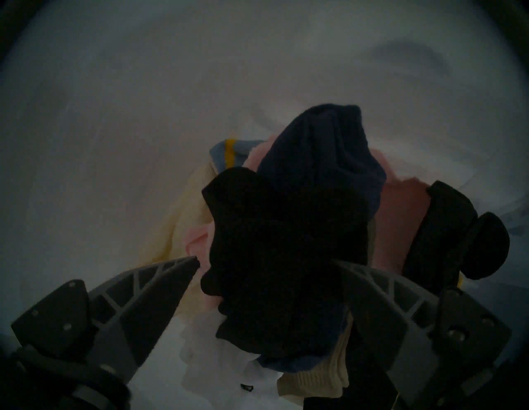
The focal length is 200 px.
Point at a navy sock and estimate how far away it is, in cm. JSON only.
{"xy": [328, 148], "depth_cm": 12.0}
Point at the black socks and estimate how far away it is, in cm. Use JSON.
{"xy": [271, 244], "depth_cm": 10.2}
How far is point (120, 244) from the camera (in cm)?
37.6
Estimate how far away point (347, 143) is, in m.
0.121
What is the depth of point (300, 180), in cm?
12.9
